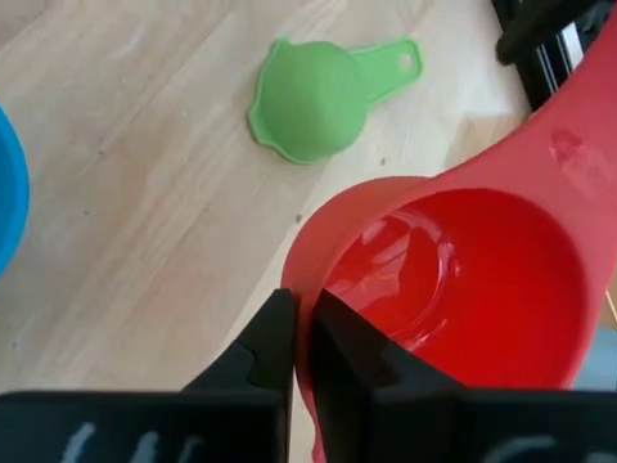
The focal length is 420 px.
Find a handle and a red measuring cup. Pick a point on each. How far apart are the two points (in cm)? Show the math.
Handle: at (388, 62), depth ≈ 25.0 cm
Red measuring cup: at (469, 255), depth ≈ 12.5 cm
Difference in the image plane ≈ 11.2 cm
Depth difference = 25.0 - 12.5 = 12.5 cm
Total distance = √(difference in the image plane² + depth difference²) = √(11.2² + 12.5²) = 16.8 cm
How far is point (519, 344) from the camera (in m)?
0.116
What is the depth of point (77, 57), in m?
0.151
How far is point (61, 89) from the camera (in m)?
0.147
